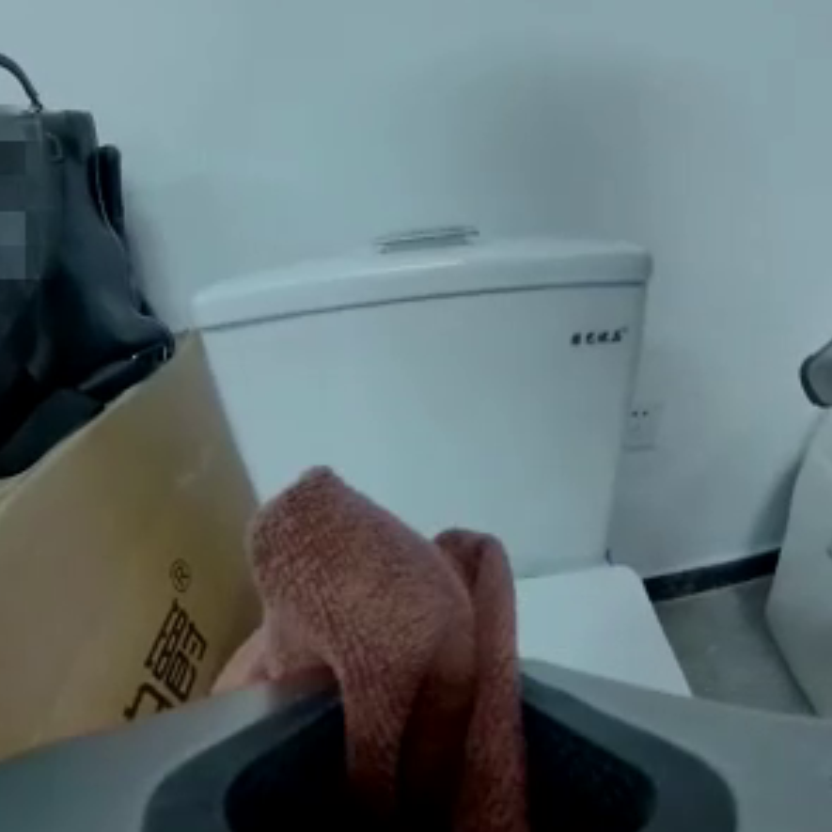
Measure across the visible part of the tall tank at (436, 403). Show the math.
Actual size ≈ 33.4 cm
Opposite edges: (224, 398), (627, 409)
Size in pixels = √((627 − 224)² + (409 − 398)²) = 403 px
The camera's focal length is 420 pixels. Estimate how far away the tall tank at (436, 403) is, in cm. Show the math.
Depth = focal length × actual size / size in pixels = 420 × 33.4 / 403 = 34.8 cm
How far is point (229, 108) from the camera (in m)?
0.356
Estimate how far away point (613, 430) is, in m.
0.356
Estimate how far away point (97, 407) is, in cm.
29.2
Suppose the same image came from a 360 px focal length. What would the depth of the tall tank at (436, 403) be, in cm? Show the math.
Depth = focal length × actual size / size in pixels = 360 × 33.4 / 403 = 29.8 cm
